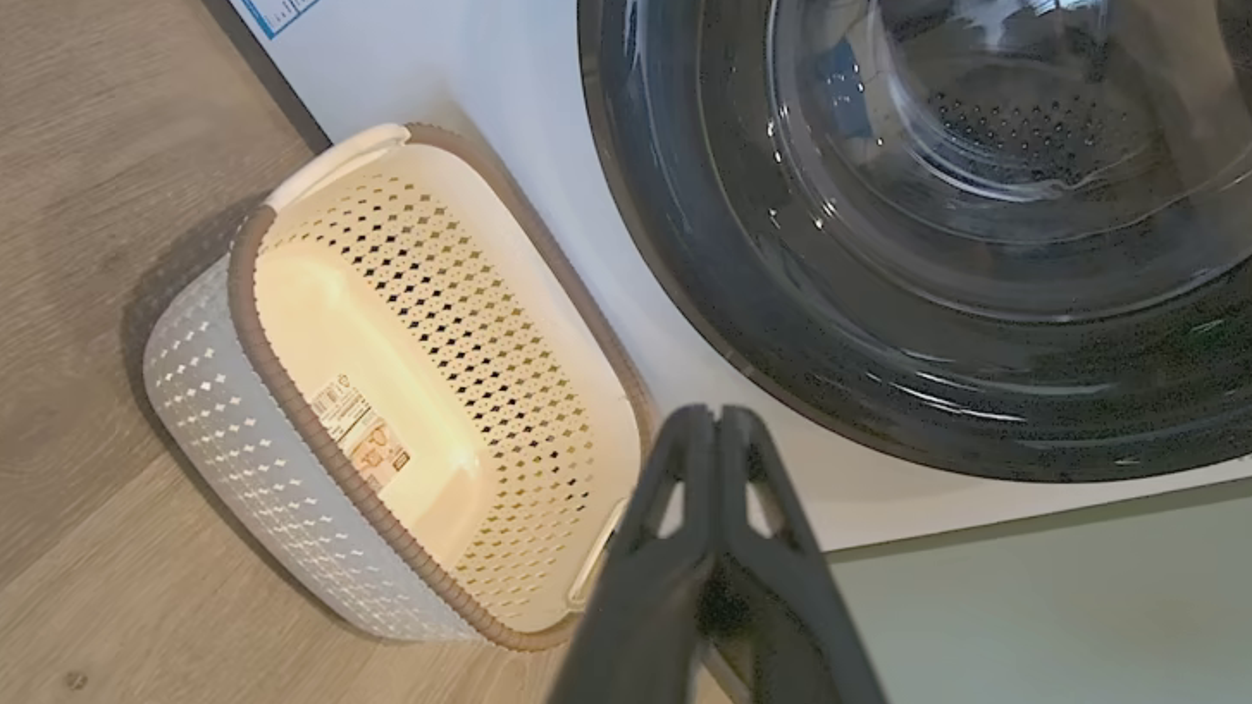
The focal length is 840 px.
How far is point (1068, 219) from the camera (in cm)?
45.9
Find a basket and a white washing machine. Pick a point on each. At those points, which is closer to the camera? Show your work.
Basket: at (396, 395), depth ~ 58.6 cm
White washing machine: at (1139, 111), depth ~ 42.7 cm
Compare the depths: 42.7 < 58.6
Closer: white washing machine
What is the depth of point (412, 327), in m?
0.600
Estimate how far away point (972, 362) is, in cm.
47.5
